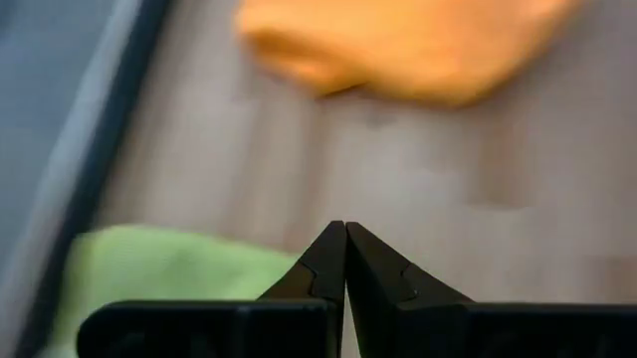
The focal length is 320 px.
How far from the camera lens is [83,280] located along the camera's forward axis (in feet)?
0.63

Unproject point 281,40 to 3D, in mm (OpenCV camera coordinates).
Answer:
(-28, -99, 226)

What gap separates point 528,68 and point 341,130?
0.477 ft

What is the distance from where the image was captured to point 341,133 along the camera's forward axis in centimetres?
22.4

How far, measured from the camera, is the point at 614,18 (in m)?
0.24

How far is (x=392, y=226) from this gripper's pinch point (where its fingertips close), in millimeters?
105

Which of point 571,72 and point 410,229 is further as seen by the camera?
point 571,72

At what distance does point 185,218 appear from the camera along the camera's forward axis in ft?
0.70

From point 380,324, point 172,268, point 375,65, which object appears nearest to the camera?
point 380,324

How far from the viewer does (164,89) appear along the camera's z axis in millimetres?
236

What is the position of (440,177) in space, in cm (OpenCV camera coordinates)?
(8.0, -0.3, 21.5)

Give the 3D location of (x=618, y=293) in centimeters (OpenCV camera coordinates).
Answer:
(18.2, 6.8, 19.5)

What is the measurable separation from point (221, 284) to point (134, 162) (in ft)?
0.35

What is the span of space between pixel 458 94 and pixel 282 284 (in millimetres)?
201

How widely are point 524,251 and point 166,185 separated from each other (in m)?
0.24

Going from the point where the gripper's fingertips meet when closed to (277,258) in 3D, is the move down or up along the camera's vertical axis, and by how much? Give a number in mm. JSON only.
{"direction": "down", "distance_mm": 29}

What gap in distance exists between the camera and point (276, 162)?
22.0cm

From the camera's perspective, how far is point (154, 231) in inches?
7.96

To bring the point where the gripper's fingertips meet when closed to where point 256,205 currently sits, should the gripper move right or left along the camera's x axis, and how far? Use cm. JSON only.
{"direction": "left", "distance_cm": 5.3}

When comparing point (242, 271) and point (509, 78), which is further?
point (509, 78)

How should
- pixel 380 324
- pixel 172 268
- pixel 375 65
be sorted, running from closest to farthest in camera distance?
pixel 380 324 → pixel 172 268 → pixel 375 65

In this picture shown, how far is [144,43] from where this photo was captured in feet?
0.79

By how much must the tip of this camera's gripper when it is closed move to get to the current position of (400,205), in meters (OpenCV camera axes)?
(0.042, -0.004, 0.102)

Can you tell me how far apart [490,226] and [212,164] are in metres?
0.19

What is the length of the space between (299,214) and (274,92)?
0.09 m

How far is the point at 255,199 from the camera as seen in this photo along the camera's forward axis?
21.4 centimetres

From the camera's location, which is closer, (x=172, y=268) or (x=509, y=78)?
(x=172, y=268)
